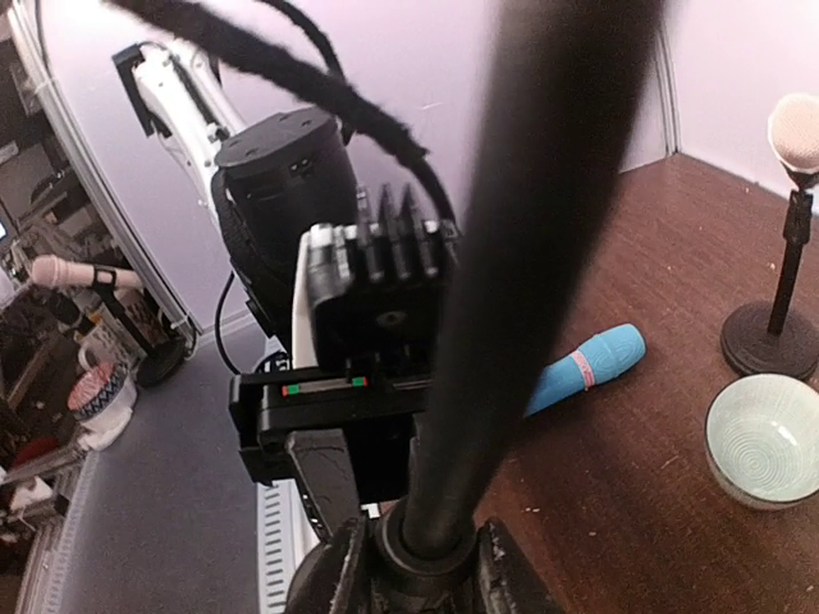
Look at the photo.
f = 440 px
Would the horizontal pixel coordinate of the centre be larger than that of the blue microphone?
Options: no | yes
no
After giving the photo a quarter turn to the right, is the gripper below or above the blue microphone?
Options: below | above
above
